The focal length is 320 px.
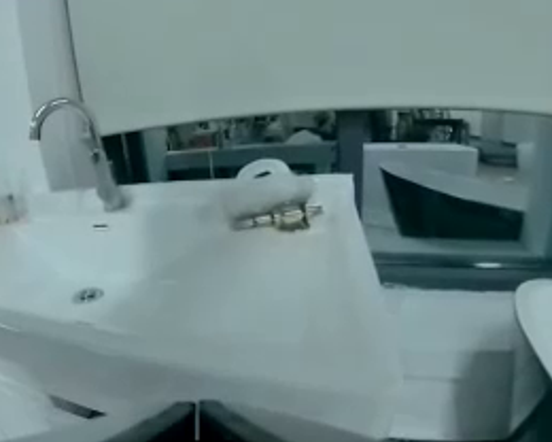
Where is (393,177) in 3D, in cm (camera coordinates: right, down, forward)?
(55.6, -20.4, 151.4)

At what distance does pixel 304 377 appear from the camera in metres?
0.19

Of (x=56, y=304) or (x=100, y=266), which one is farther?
(x=100, y=266)

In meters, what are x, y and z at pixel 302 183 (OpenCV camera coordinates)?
(0.042, -0.058, 0.503)

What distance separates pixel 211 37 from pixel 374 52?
39.0cm

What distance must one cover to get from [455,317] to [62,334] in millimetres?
938

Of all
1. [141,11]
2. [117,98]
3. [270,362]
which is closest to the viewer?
[270,362]

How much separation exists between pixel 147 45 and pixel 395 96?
63.8 cm

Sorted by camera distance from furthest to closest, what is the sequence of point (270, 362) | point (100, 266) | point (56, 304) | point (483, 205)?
point (483, 205) → point (100, 266) → point (56, 304) → point (270, 362)

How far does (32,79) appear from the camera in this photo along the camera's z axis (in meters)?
0.65

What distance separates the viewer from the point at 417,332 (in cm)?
79.7

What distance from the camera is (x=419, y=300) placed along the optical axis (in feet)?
3.01

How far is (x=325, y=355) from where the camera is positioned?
0.21 metres

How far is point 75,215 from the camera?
0.65 metres

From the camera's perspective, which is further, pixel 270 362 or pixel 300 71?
pixel 300 71

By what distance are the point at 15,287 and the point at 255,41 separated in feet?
2.60

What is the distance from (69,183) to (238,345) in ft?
2.79

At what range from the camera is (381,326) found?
0.24 meters

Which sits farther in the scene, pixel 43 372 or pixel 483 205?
pixel 483 205

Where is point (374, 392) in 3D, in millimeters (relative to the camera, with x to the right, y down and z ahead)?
(62, 99, 177)

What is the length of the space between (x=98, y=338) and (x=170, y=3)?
2.732ft

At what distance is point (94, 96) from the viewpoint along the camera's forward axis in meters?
0.81

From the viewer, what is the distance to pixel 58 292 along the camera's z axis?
0.55 m
